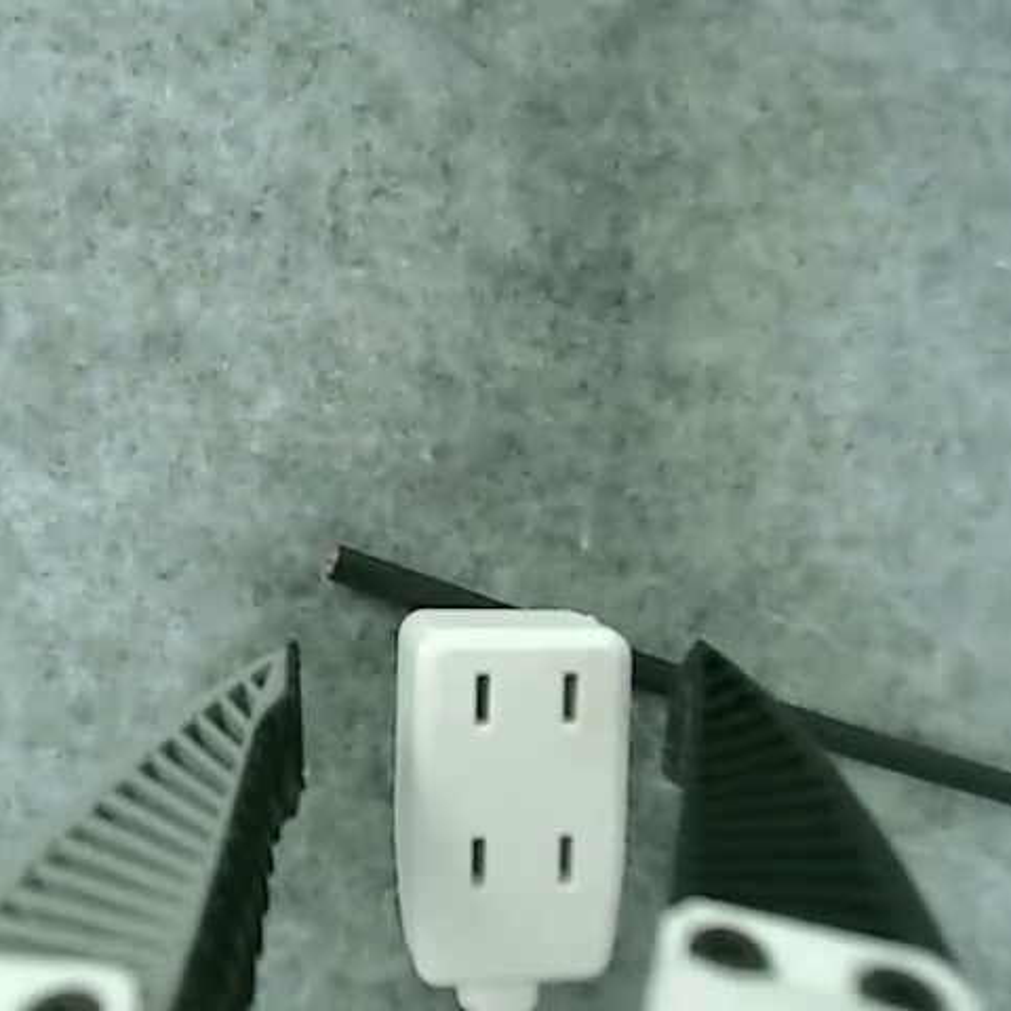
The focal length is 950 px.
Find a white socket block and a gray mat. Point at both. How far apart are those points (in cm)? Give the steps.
White socket block: pixel (512, 788), depth ≈ 12.6 cm
Gray mat: pixel (47, 251), depth ≈ 14.0 cm
Offset across the image ≈ 10.0 cm
Depth offset = 14.0 − 12.6 = 1.4 cm
Distance = √(offset across the image² + depth offset²) = √(10.0² + 1.4²) = 10.1 cm
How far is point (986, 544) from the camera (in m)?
0.163
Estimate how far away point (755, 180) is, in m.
0.159
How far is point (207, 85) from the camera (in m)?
0.145
